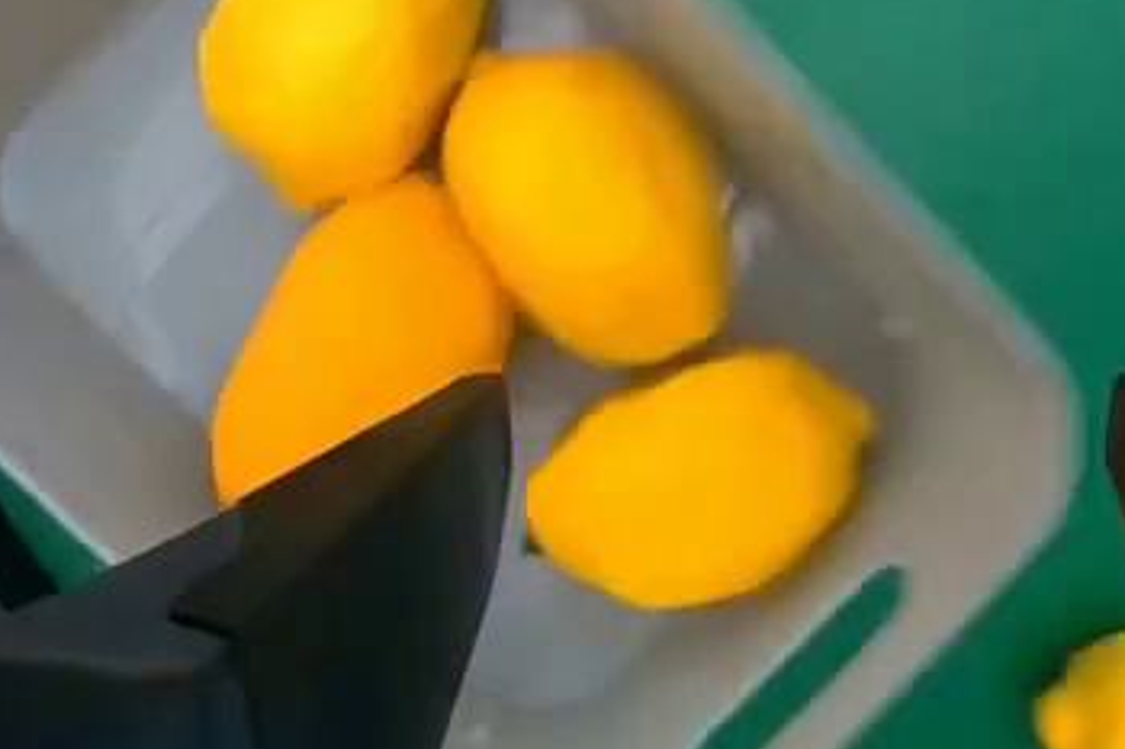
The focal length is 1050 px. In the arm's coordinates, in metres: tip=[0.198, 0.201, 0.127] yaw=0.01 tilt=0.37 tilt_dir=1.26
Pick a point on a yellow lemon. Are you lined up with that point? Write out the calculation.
Yellow lemon: at (695, 483)
Going straight down, the gripper lands at: (710, 360)
Error right in the image ≈ -0.003 m
Error up in the image ≈ -0.022 m
Image right, in the arm's axes = (cos(yaw), sin(yaw)) = (cos(0.01), sin(0.01)) = (1.000, 0.010)
Image up, in the arm's axes = (-sin(yaw), cos(yaw)) = (-0.010, 1.000)
Move = error right × image right + error up × image up = -0.003 × (1.000, 0.010) + (-0.022) × (-0.010, 1.000) = (-0.003, -0.022) m
Target = tip + move = (0.198, 0.201) + (-0.003, -0.022) = (0.195, 0.179) m
Distance to move = √((-0.003)² + (-0.022)²) = 0.022 m
Lined up (within 0.02 m)? 0.022 ≥ 0.02, so no
